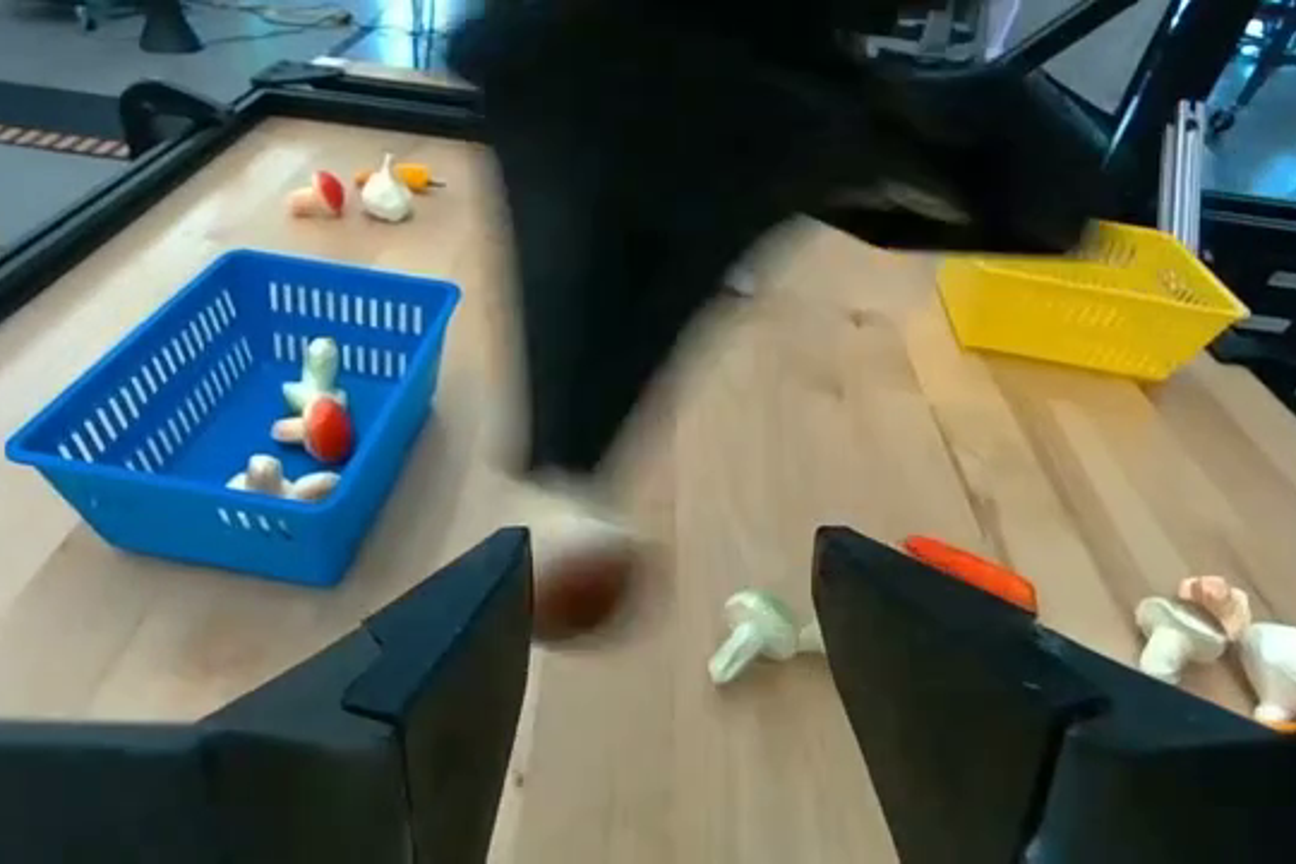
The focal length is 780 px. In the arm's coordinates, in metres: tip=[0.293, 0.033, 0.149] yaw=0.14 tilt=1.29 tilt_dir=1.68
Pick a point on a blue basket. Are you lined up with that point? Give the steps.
Blue basket: pixel (226, 421)
Going straight down, the gripper lands: below the image
Offset right in the image ≈ -0.168 m
Offset up in the image ≈ 0.210 m
Image right, in the arm's axes = (cos(yaw), sin(yaw)) = (cos(0.14), sin(0.14)) = (0.990, 0.140)
Image up, in the arm's axes = (-sin(yaw), cos(yaw)) = (-0.140, 0.990)
Move = offset right · image right + offset up · image up = -0.168 · (0.990, 0.140) + 0.210 · (-0.140, 0.990) = (-0.196, 0.184) m
New position = tip + move = (0.293, 0.033) + (-0.196, 0.184) = (0.097, 0.217) m
Length of the move = √((-0.196)² + 0.184²) = 0.269 m
Lined up (within 0.02 m)? 0.269 ≥ 0.02, so no
